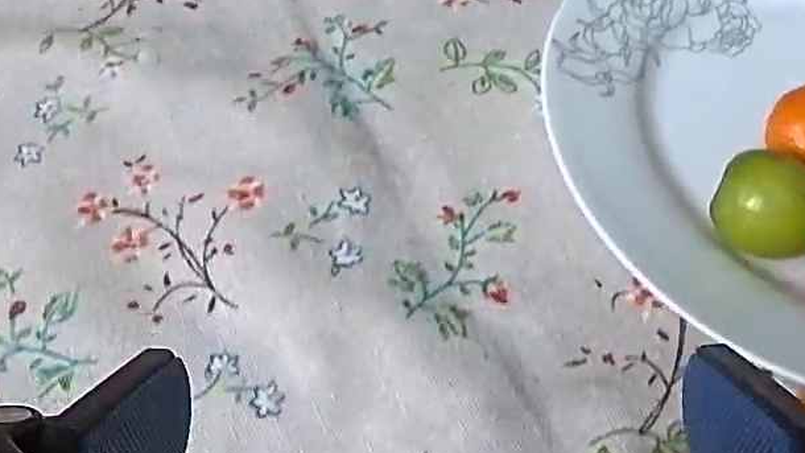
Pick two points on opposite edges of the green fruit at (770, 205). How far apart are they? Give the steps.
Real span ≈ 2.8 cm
Edge pixels: (754, 256), (787, 157)
Apparent span = √((787 − 754)² + (256 − 157)²) = 104 px
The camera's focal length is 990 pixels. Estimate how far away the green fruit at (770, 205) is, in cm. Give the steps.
Depth = focal length × real span / apparent span = 990 × 2.8 / 104 = 26.7 cm
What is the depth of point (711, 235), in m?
0.264
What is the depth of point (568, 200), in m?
0.281
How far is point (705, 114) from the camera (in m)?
0.301
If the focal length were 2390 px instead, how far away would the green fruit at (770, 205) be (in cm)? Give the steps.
Depth = focal length × real span / apparent span = 2390 × 2.8 / 104 = 64.3 cm
